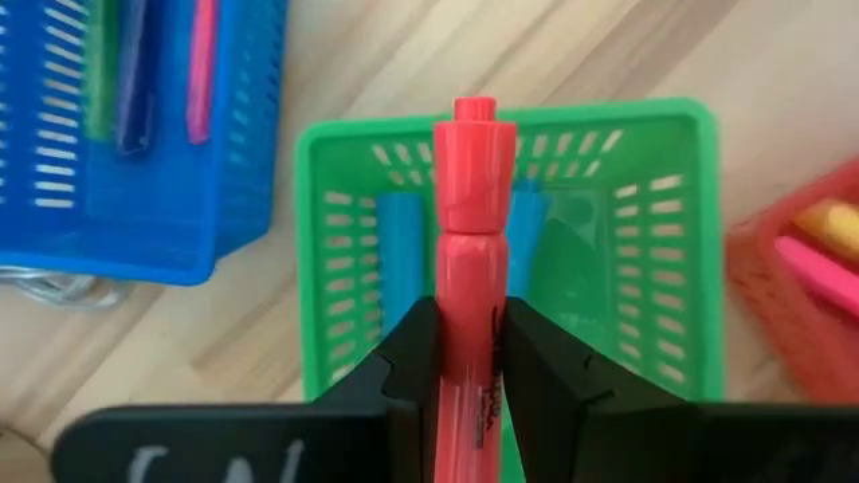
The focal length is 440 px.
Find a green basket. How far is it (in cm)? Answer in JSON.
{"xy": [619, 158], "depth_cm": 13.8}
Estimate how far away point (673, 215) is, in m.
0.123
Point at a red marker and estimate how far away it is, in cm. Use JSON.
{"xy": [475, 140], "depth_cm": 8.7}
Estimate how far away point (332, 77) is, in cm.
18.2
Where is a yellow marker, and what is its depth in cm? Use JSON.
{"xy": [827, 220], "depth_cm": 14.3}
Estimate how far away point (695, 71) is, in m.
0.164
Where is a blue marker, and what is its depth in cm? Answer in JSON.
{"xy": [397, 207], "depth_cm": 16.2}
